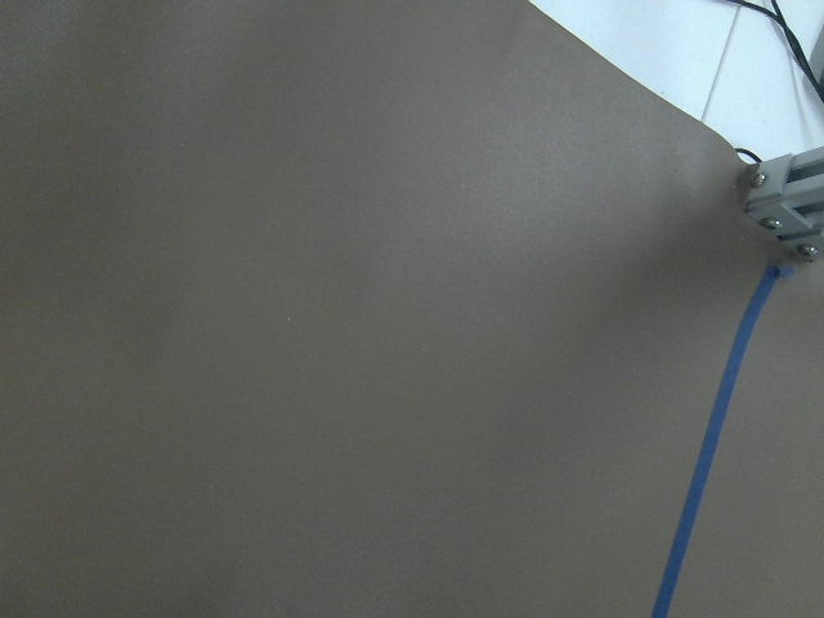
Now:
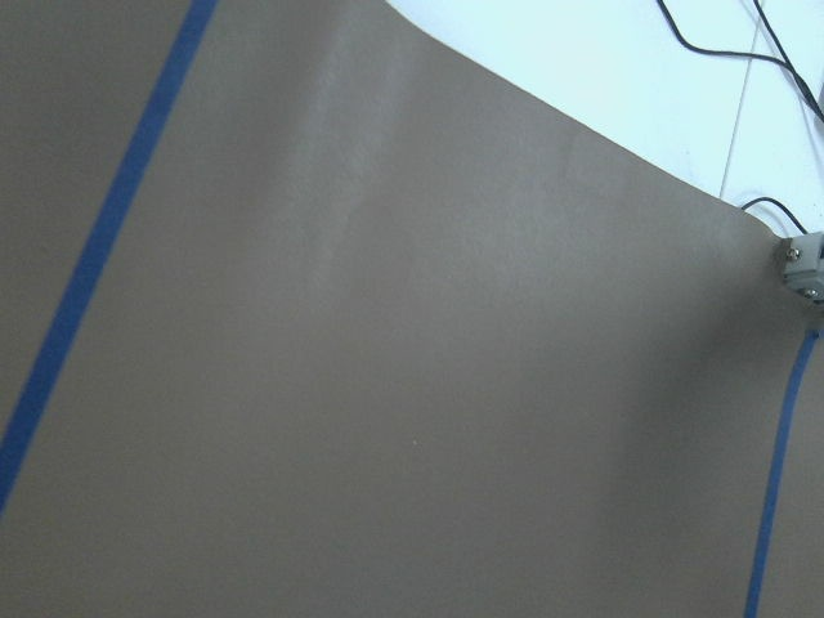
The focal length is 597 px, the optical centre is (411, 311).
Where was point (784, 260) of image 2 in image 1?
[748, 187]
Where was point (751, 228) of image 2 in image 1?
[713, 146]
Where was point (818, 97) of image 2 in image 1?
[809, 55]
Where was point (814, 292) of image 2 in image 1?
[778, 223]
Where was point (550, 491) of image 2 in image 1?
[455, 399]
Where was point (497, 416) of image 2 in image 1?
[400, 307]
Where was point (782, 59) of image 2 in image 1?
[773, 11]
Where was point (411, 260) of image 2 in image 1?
[314, 117]
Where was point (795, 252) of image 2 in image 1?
[760, 178]
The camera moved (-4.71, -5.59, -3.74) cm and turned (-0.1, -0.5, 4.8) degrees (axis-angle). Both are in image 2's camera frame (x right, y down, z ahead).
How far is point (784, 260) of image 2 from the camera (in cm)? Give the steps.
Match in image 1: (748, 187)
Lens distortion: small
Without the rotation = (748, 187) rotated by (0.1, 0.5, -4.8) degrees = (743, 157)
Disparity in y = 157 - 260 = -103 px
Pixels from centre = 157 - 311 = -154 px
Depth = (focal length · move down - pixels from centre · move ahead) / disparity = (597 · (-5.59) - (-154) · (-3.74)) / (-103) = (-3337.23 - 575.96) / (-103) = -3913.19 / (-103) = 38.0 cm
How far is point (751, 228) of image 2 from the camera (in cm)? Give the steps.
Match in image 1: (713, 146)
Lens distortion: small
Without the rotation = (713, 146) rotated by (0.1, 0.5, -4.8) degrees = (705, 119)
Disparity in y = 119 - 228 = -109 px
Pixels from centre = 119 - 311 = -192 px
Depth = (focal length · move down - pixels from centre · move ahead) / disparity = (597 · (-5.59) - (-192) · (-3.74)) / (-109) = (-3337.23 - 718.08) / (-109) = -4055.31 / (-109) = 37.2 cm
